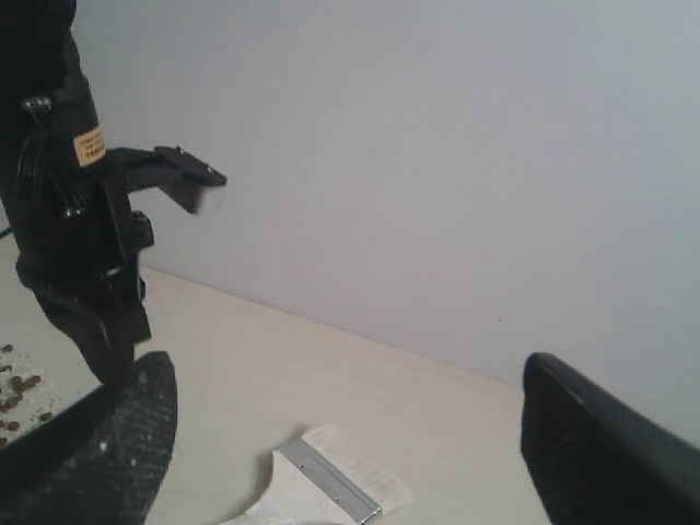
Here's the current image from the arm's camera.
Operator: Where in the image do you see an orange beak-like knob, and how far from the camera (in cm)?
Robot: No orange beak-like knob in view, so I can't say.
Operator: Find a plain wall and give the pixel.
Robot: x=436, y=164
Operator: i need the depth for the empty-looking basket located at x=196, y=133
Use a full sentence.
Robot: I can't spot any empty-looking basket.
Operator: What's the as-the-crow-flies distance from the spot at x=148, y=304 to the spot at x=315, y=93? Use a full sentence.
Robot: The distance of the spot at x=148, y=304 from the spot at x=315, y=93 is about 33 cm.
